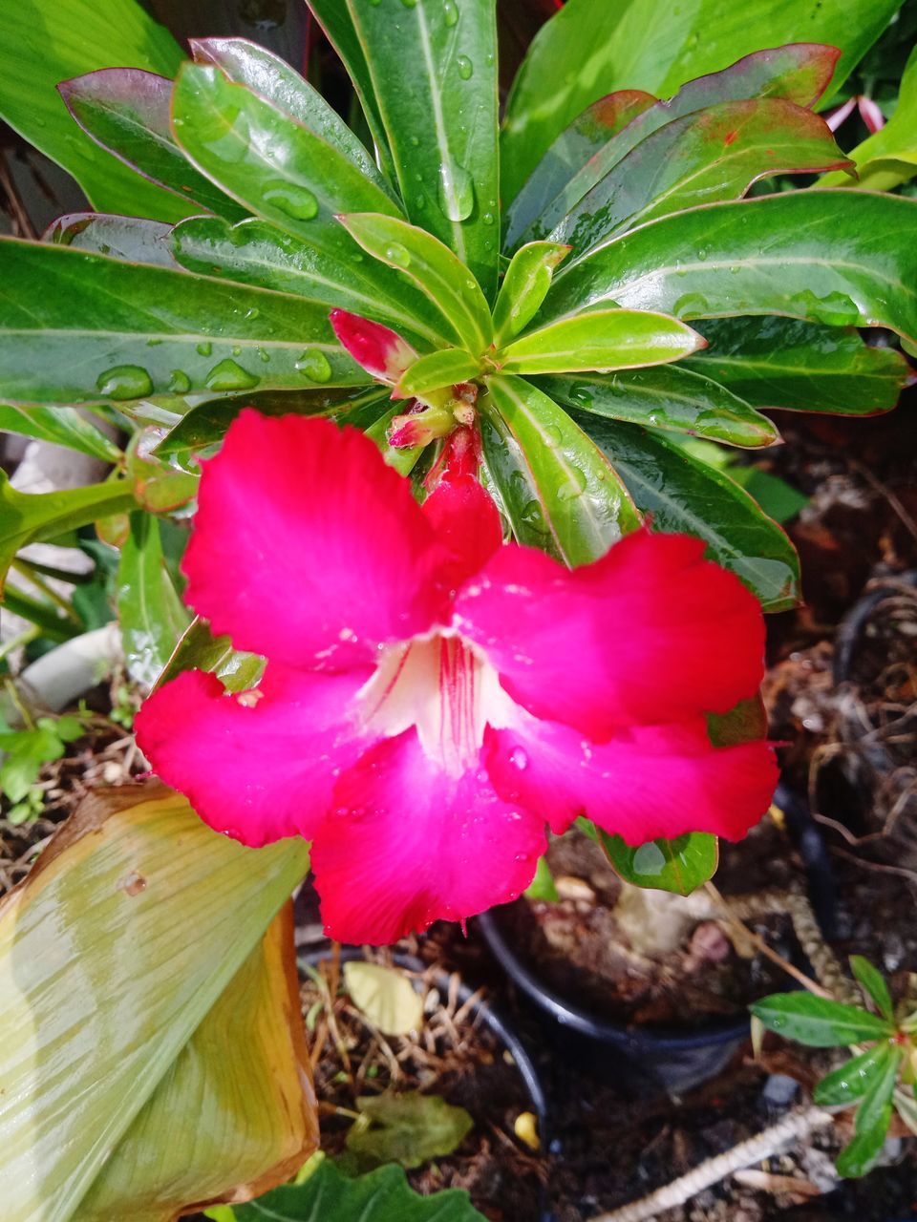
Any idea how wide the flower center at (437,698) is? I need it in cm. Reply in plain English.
For the flower center at (437,698), the width is 1.6 centimetres.
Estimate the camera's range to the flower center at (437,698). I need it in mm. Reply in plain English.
From the viewpoint of this photo, the flower center at (437,698) is 154 millimetres away.
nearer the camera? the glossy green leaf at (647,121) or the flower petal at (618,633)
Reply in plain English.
Of the glossy green leaf at (647,121) and the flower petal at (618,633), the shallower in depth is the flower petal.
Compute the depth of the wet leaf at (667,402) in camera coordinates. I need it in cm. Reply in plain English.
The wet leaf at (667,402) sits 16.0 centimetres from the camera.
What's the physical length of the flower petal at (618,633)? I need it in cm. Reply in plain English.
The span of the flower petal at (618,633) along its longest direction is 3.6 centimetres.
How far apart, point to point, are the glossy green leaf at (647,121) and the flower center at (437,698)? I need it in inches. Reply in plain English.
In the real scene, the glossy green leaf at (647,121) and the flower center at (437,698) are separated by 3.7 inches, point to point.
